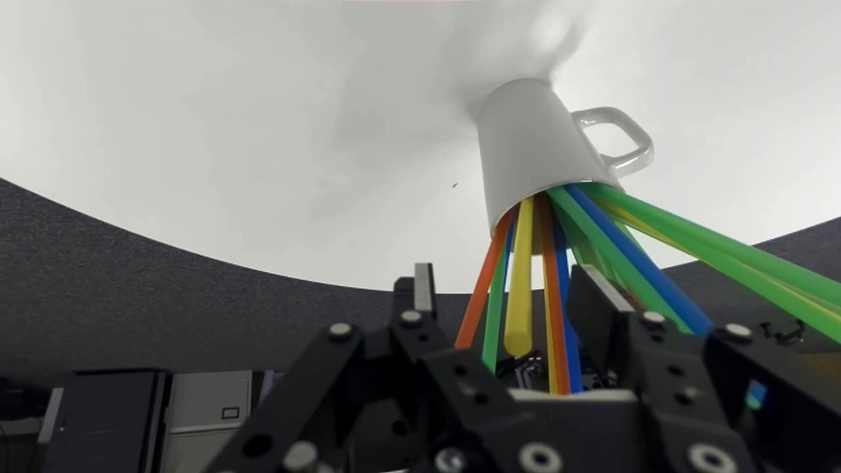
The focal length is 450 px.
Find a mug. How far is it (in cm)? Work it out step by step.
Position in the image: (541, 156)
Edge pixels: (481, 164), (625, 114)
Apparent size = sqrt((625 - 481)^2 + (164 - 114)^2) = 152 px
True size: about 10.2 cm
Depth = focal length * true size / apparent size = 450 * 10.2 / 152 = 30.2 cm
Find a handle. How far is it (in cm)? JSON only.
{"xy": [626, 163], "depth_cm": 28.7}
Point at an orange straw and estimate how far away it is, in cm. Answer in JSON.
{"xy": [500, 230], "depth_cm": 28.9}
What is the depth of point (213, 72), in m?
0.289
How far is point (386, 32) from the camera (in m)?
0.282
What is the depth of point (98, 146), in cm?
32.6
